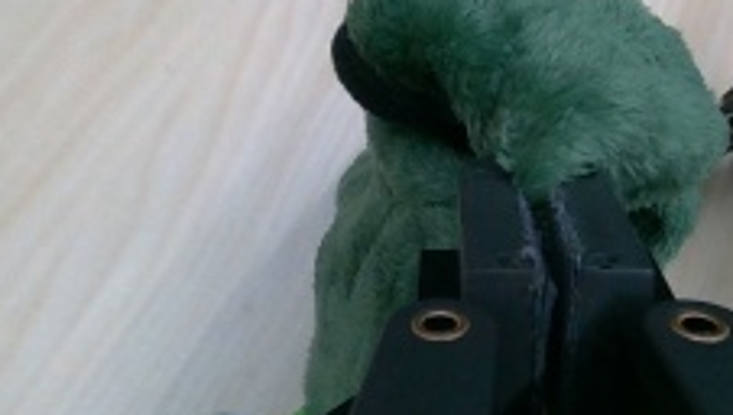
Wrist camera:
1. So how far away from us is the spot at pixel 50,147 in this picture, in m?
About 0.317 metres from the camera.
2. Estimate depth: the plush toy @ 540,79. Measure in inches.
Roughly 4.1 inches.
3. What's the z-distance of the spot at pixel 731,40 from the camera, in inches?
It's roughly 12.9 inches from the lens.
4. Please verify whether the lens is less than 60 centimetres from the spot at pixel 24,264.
Yes.
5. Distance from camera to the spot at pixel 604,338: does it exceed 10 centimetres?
No.
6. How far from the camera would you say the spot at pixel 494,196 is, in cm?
Roughly 9.5 centimetres.
